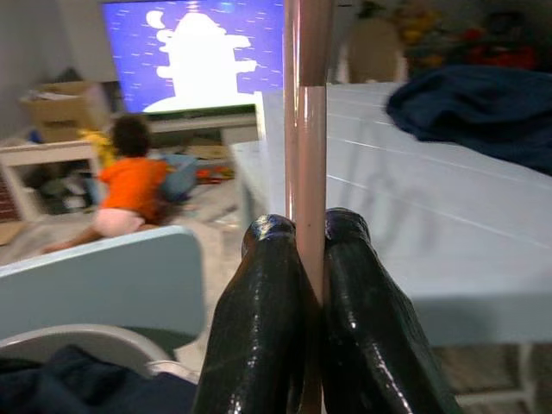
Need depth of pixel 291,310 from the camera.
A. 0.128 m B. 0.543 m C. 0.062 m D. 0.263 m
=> C
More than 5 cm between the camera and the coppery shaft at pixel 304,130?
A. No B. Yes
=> B
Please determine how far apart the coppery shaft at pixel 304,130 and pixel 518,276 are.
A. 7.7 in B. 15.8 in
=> A
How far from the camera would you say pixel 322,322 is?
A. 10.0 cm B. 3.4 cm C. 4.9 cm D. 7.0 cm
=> D
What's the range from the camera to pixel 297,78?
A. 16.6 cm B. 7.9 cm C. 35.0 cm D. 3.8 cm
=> B
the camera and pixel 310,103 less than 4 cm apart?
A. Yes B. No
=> B
